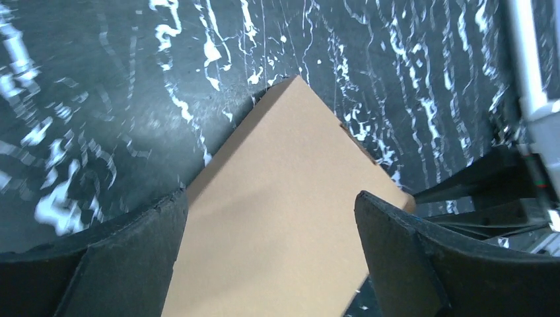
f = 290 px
Determine whether the gripper is lined up with the box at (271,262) to a tolerance of 5 centimetres. Yes or no?
No
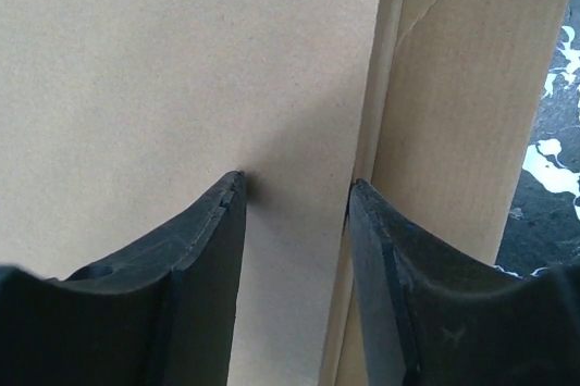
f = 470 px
Determine whether the gripper is lined up with the box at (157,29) to a tolerance of 2 centimetres. Yes or no?
No
